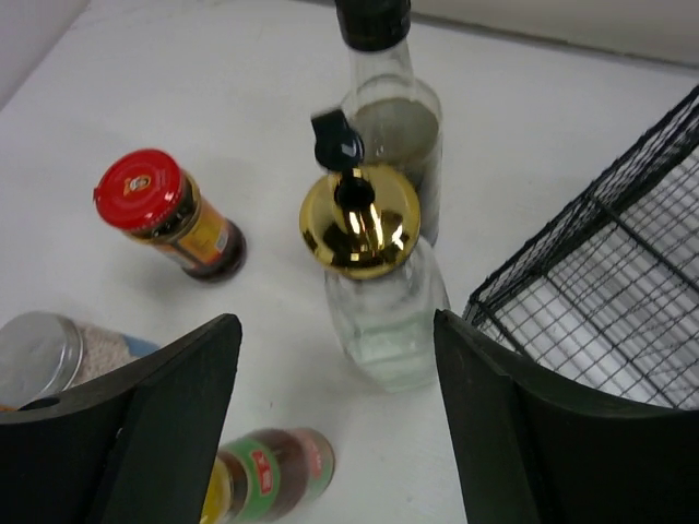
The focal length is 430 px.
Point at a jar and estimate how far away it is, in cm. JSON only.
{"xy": [149, 199], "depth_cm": 29.7}
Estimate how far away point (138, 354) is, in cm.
31.7
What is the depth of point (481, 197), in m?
0.403
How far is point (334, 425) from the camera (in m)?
0.351
